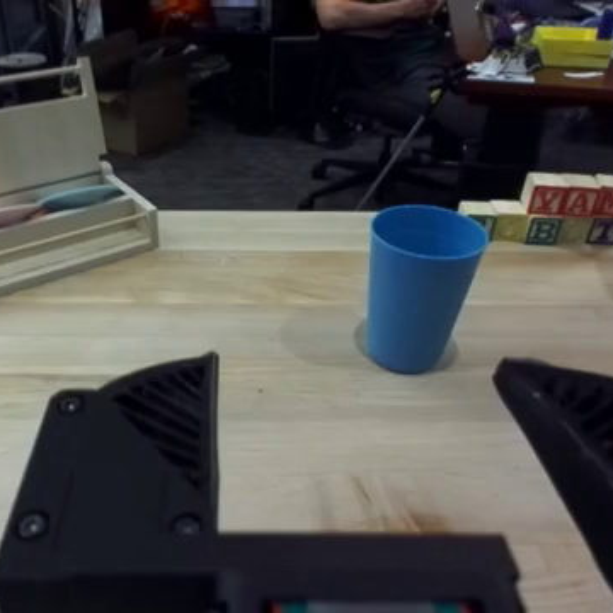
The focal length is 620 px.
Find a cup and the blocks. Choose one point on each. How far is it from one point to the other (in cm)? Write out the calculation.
Cup: pixel (423, 286), depth ≈ 39.6 cm
Blocks: pixel (557, 205), depth ≈ 58.7 cm
Gap across the image ≈ 20.8 cm
Depth gap = 58.7 - 39.6 = 19.1 cm
Total distance = sqrt(gap across the image^2 + depth gap^2) = sqrt(20.8^2 + 19.1^2) = 28.2 cm
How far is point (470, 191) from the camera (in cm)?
178.6
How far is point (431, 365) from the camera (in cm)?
45.1
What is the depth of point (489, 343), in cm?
47.6
